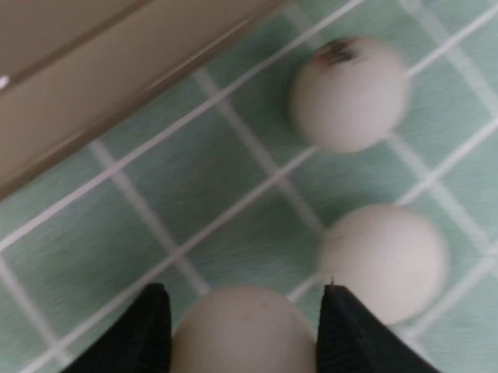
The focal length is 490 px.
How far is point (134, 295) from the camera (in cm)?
15.4
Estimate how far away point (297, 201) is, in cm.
17.0
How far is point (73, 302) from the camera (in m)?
0.15
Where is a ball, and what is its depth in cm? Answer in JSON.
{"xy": [351, 85], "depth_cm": 15.0}
